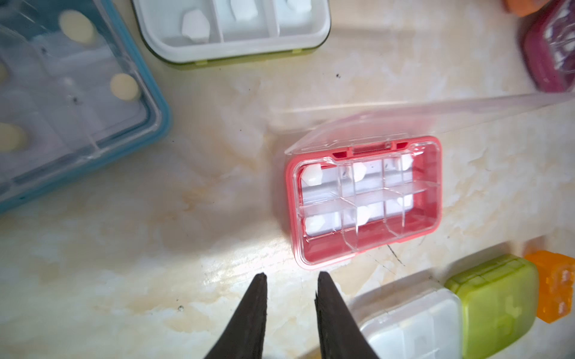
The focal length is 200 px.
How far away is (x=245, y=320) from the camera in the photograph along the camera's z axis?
0.067m

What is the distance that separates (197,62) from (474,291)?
0.835ft

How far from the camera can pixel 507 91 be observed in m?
0.178

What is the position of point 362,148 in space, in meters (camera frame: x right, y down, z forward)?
(0.048, -0.016, 0.129)

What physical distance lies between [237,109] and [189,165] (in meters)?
0.040

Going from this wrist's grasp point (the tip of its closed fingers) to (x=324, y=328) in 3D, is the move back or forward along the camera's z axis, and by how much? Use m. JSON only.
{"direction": "back", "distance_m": 0.022}

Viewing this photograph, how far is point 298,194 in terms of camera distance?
11.7cm

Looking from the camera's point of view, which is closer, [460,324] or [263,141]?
[263,141]

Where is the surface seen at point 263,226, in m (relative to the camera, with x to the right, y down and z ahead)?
(-0.016, 0.030, 0.127)

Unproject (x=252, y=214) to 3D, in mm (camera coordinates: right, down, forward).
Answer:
(-22, 23, 125)

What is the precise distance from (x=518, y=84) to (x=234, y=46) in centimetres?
24.9

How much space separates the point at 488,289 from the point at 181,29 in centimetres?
27.9

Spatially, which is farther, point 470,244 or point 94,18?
point 470,244

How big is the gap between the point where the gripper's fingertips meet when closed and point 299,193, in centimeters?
5.2

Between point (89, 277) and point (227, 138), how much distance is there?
3.86 inches

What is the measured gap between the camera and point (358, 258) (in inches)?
6.00

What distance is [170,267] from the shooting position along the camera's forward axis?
115 mm

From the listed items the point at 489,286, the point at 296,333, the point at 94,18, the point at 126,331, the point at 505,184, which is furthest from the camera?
the point at 505,184

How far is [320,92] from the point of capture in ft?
0.422

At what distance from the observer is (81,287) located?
104 millimetres

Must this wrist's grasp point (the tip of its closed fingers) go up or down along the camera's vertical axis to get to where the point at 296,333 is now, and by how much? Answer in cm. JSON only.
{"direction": "down", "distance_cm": 5.5}

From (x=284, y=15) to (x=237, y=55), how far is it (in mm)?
34

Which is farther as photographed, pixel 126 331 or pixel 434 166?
pixel 434 166

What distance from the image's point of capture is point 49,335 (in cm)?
10.2

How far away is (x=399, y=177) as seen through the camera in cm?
15.2

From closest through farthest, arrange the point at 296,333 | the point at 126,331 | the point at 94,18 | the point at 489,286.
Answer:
the point at 94,18 → the point at 126,331 → the point at 296,333 → the point at 489,286

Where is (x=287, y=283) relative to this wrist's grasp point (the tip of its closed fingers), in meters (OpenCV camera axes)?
(0.000, 0.019, 0.042)
